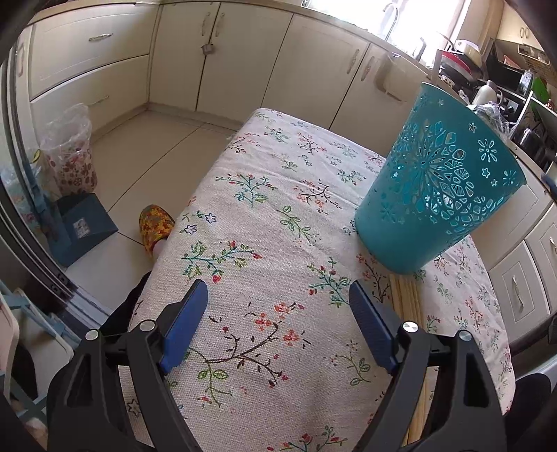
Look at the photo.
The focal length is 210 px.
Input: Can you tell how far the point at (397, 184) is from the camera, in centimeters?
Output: Close to 15.5 centimeters.
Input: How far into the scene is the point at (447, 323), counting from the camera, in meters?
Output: 0.162 meters or so.
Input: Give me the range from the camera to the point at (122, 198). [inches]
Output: I'd say 24.7 inches.
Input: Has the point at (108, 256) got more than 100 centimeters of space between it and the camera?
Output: nope
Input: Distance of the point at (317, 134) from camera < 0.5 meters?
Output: yep
